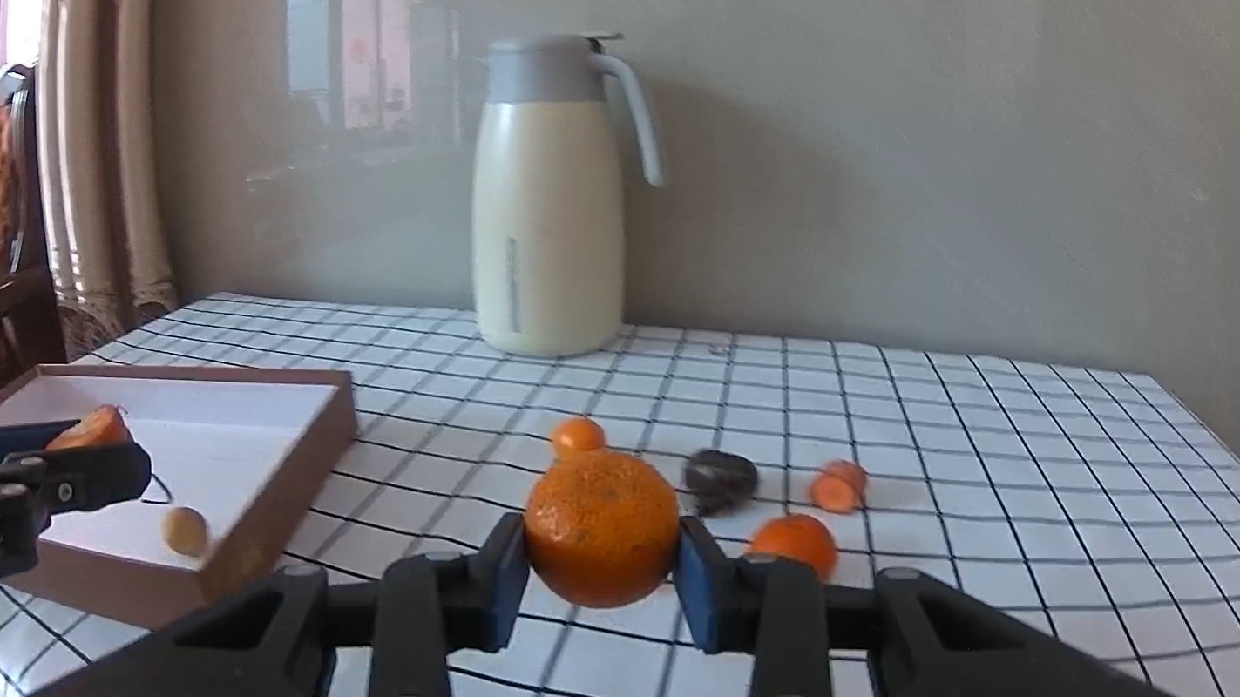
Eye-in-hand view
Q1. Which side edge of the frame is the brown-rimmed box at [87, 572] farthest from: right or left?
A1. right

Q2. Would the camera flash's light be stronger by the time it reached the dark fruit at [721, 482] than at the small orange fruit at [600, 517]?
A2. no

